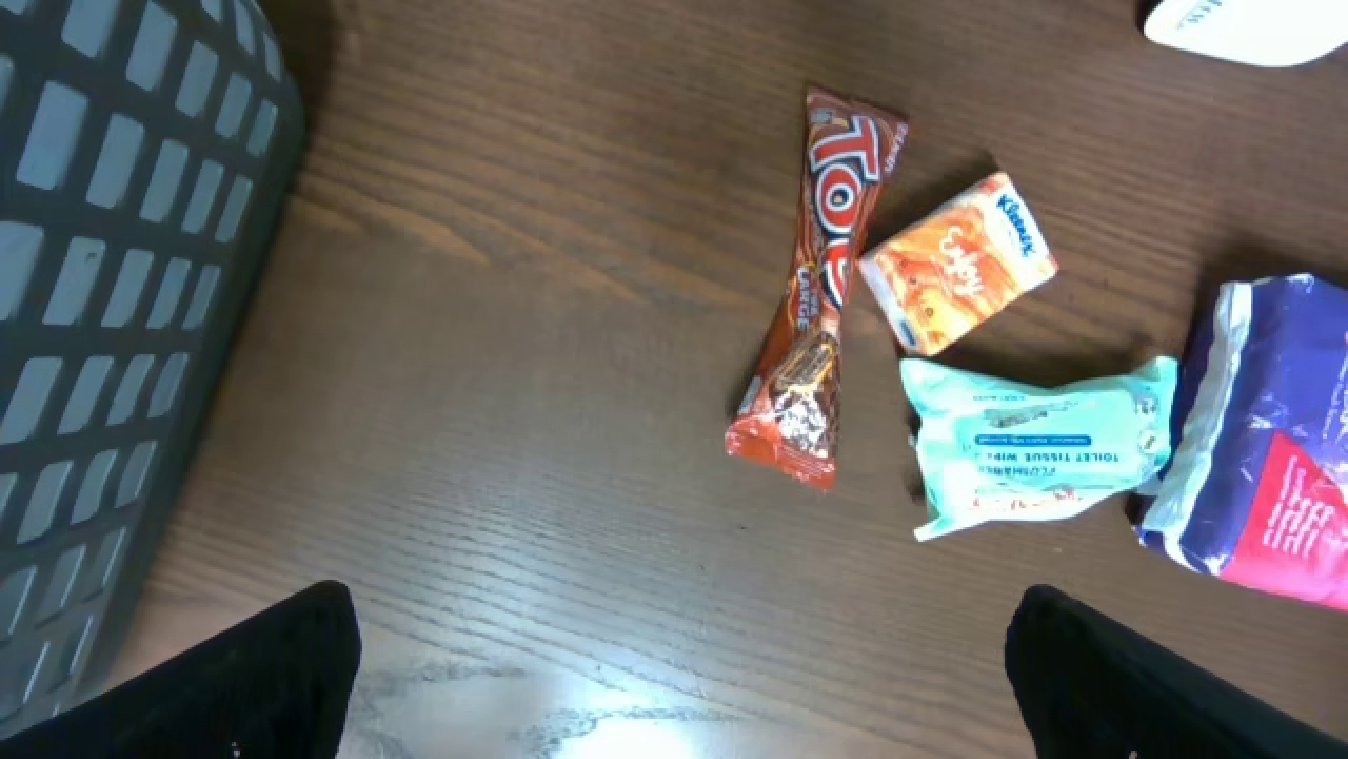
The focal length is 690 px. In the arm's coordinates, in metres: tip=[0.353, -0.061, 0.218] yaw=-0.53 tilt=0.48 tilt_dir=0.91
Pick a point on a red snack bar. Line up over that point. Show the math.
Red snack bar: pixel (784, 429)
Where the gripper would land: (642, 460)
Error right in the image ≈ 0.061 m
Error up in the image ≈ 0.016 m
Image right, in the arm's axes = (cos(yaw), sin(yaw)) = (cos(-0.53), sin(-0.53)) = (0.863, -0.506)
Image up, in the arm's axes = (-sin(yaw), cos(yaw)) = (0.506, 0.863)
Move = error right × image right + error up × image up = 0.061 × (0.863, -0.506) + 0.016 × (0.506, 0.863) = (0.061, -0.017) m
Goal = tip + move = (0.353, -0.061) + (0.061, -0.017) = (0.414, -0.078) m
Length of the move = √(0.061² + (-0.017)²) = 0.063 m
Lined up to begin with (within 0.02 m)? 0.063 ≥ 0.02, so no
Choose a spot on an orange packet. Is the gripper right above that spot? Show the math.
Orange packet: pixel (948, 273)
Where the gripper would land: (642, 460)
Error right in the image ≈ 0.132 m
Error up in the image ≈ 0.085 m
Image right, in the arm's axes = (cos(yaw), sin(yaw)) = (cos(-0.53), sin(-0.53)) = (0.863, -0.506)
Image up, in the arm's axes = (-sin(yaw), cos(yaw)) = (0.506, 0.863)
Move = error right × image right + error up × image up = 0.132 × (0.863, -0.506) + 0.085 × (0.506, 0.863) = (0.157, 0.007) m
Goal = tip + move = (0.353, -0.061) + (0.157, 0.007) = (0.510, -0.054) m
Length of the move = √(0.157² + 0.007²) = 0.157 m
Lined up (within 0.02 m)? 0.157 ≥ 0.02, so no
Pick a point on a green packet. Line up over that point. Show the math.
Green packet: pixel (1033, 450)
Where the gripper would land: (642, 460)
Error right in the image ≈ 0.164 m
Error up in the image ≈ 0.009 m
Image right, in the arm's axes = (cos(yaw), sin(yaw)) = (cos(-0.53), sin(-0.53)) = (0.863, -0.506)
Image up, in the arm's axes = (-sin(yaw), cos(yaw)) = (0.506, 0.863)
Move = error right × image right + error up × image up = 0.164 × (0.863, -0.506) + 0.009 × (0.506, 0.863) = (0.146, -0.075) m
Goal = tip + move = (0.353, -0.061) + (0.146, -0.075) = (0.499, -0.136) m
Length of the move = √(0.146² + (-0.075)²) = 0.164 m
Lined up to begin with (within 0.02 m)? 0.164 ≥ 0.02, so no
